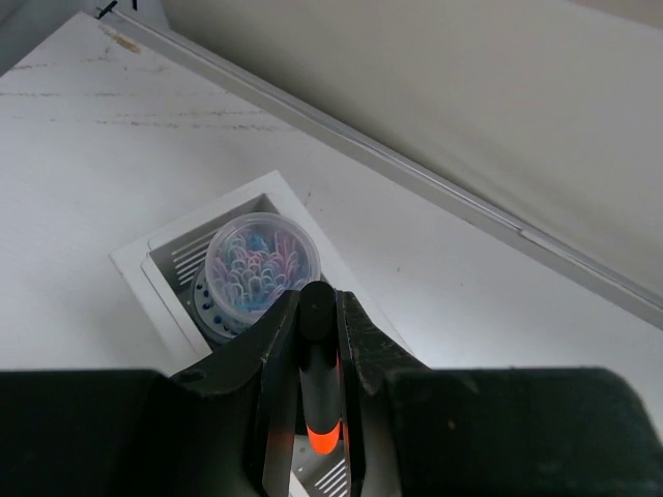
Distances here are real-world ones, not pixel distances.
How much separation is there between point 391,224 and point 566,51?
0.201 metres

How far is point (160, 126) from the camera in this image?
1.266 ft

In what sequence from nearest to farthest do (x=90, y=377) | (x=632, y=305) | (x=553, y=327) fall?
1. (x=90, y=377)
2. (x=553, y=327)
3. (x=632, y=305)

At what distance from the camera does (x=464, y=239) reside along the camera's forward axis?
428mm

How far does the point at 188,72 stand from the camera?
0.414m

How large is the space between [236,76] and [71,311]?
0.943ft

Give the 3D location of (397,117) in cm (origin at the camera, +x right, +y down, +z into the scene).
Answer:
(6.6, -14.4, 42.6)

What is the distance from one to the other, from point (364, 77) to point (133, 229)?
26.0 cm

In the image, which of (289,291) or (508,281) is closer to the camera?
(289,291)

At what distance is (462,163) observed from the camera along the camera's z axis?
1.439 feet

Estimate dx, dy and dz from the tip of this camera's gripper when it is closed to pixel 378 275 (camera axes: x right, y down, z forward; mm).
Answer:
(48, 4, 239)

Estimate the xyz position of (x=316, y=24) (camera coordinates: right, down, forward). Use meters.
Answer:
(-0.017, -0.214, 0.374)

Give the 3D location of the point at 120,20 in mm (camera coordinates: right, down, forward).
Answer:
(-229, -251, 430)

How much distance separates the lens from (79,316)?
0.313 m

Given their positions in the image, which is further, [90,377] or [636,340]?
[636,340]

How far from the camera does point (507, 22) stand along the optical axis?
0.954 feet

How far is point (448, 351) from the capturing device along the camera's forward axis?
0.379 meters

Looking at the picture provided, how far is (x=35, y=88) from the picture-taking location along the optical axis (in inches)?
14.52

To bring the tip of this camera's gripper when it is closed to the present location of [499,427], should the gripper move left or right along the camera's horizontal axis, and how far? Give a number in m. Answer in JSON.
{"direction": "right", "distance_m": 0.019}

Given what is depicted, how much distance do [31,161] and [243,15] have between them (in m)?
0.245

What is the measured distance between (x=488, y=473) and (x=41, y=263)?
14.93 inches

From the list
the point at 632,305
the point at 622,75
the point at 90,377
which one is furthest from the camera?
the point at 632,305

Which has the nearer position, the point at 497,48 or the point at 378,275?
the point at 497,48

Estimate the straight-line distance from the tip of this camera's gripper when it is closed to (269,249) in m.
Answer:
0.080

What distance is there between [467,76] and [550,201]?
170mm

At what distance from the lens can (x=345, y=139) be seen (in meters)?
0.444

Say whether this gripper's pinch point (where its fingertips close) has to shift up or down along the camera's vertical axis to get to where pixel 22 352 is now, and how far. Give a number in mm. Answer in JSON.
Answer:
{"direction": "down", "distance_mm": 56}
